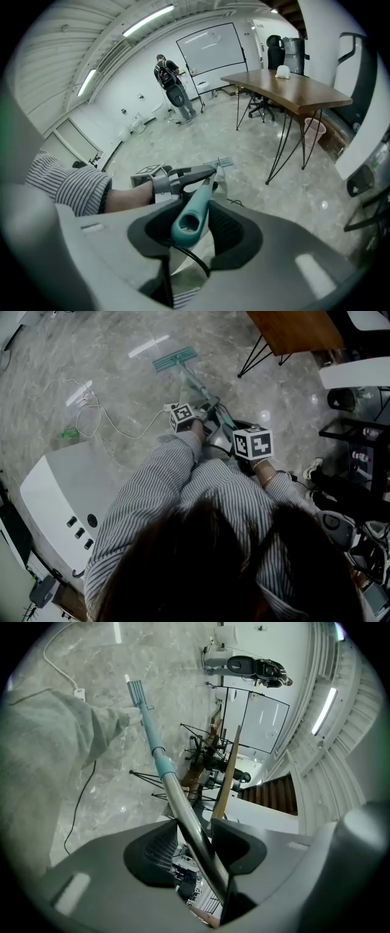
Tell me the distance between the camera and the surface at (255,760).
12.4 ft

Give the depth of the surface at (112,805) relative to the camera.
1.9 ft

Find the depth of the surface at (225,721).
10.0 ft

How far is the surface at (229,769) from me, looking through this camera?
1.8 ft

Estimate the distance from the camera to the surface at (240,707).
8.1 ft

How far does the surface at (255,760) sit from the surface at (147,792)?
14.7 ft

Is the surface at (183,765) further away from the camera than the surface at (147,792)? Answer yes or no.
yes

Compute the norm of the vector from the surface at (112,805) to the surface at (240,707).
12.7 ft

